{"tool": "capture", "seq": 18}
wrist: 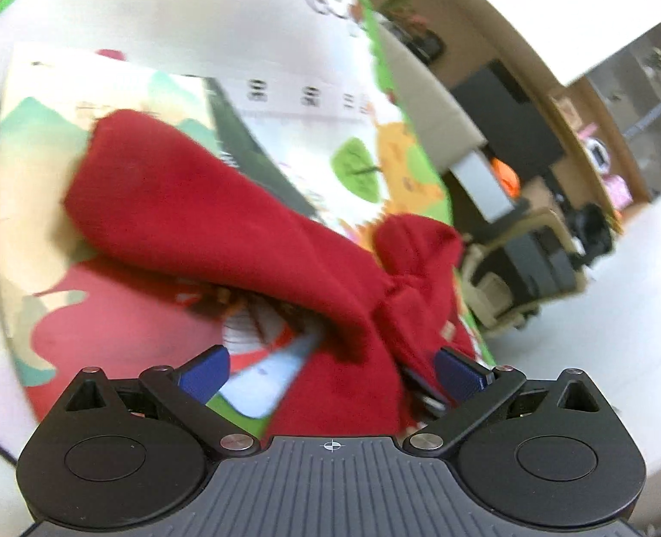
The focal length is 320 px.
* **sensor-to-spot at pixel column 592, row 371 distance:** 88.3 centimeters.
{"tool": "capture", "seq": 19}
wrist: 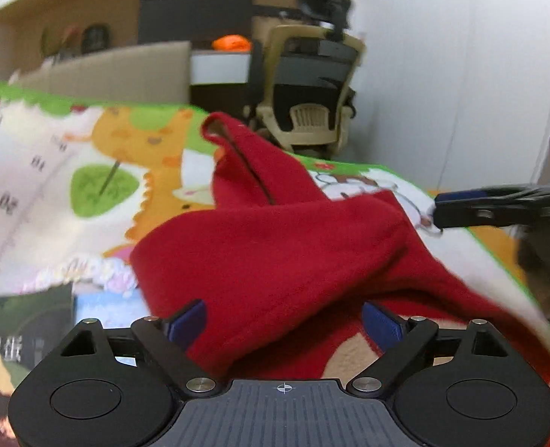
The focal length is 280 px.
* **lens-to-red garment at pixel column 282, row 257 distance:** 22.9 centimeters.
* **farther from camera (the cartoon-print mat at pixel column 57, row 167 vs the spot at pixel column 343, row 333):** The cartoon-print mat at pixel column 57, row 167.
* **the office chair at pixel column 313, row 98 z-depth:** 112.9 centimeters.
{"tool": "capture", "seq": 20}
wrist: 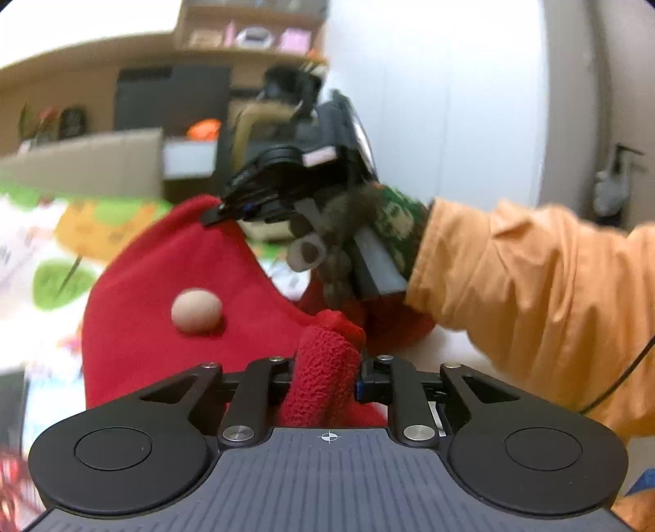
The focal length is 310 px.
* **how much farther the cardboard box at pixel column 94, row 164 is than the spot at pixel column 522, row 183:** 31.0 centimeters.
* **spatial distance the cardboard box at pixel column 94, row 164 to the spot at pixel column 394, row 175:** 133.1 centimeters.
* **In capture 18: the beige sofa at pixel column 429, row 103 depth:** 125.4 centimeters.
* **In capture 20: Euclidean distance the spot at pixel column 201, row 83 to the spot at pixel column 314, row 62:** 69.7 centimeters.
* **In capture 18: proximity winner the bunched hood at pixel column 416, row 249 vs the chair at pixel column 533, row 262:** The bunched hood.
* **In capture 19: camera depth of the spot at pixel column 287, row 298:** 19.7 centimeters.
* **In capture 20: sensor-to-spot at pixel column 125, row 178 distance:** 110.4 centimeters.
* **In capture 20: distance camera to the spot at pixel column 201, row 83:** 144.0 centimeters.
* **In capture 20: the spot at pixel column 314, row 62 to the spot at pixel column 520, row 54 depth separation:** 100.5 centimeters.
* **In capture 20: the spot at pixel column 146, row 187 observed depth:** 117.7 centimeters.
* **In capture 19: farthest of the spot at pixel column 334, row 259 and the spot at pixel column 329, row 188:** The spot at pixel column 329, row 188.
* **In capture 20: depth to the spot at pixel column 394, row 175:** 121.0 centimeters.
